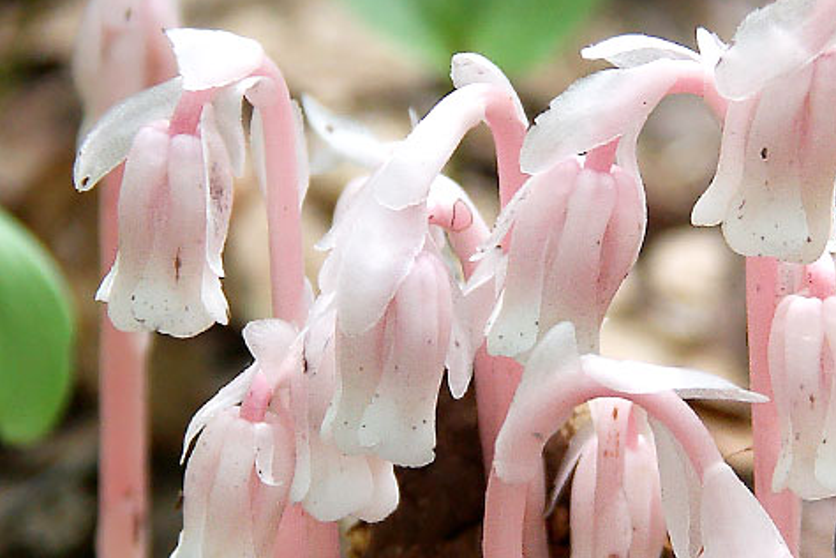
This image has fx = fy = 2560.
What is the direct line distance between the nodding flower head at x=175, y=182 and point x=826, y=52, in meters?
0.04 m

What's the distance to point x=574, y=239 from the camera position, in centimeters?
15 cm

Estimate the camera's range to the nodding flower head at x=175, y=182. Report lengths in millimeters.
154 mm

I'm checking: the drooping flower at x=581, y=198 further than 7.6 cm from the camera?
yes

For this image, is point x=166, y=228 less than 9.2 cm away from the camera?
no

